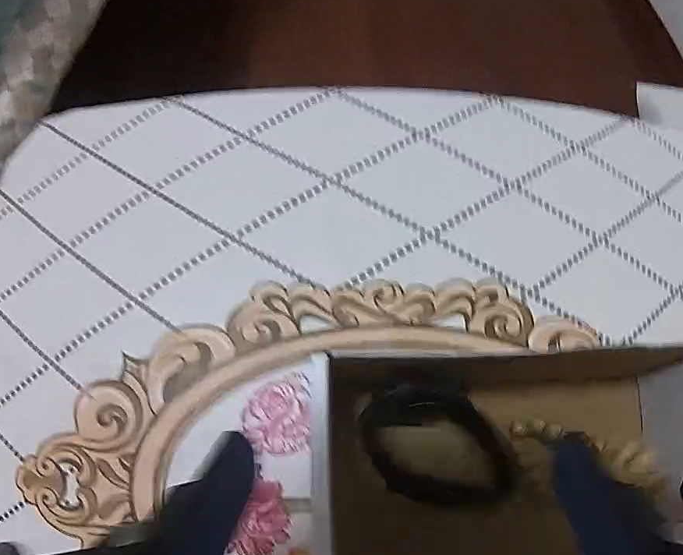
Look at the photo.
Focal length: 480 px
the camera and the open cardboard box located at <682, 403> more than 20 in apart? no
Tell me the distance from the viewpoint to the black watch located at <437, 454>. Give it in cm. approx. 21.6 cm
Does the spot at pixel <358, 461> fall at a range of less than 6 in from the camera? no
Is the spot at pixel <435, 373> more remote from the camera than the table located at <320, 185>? no
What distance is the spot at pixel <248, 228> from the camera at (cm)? approx. 25.9 cm
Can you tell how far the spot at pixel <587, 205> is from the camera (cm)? approx. 26.8 cm
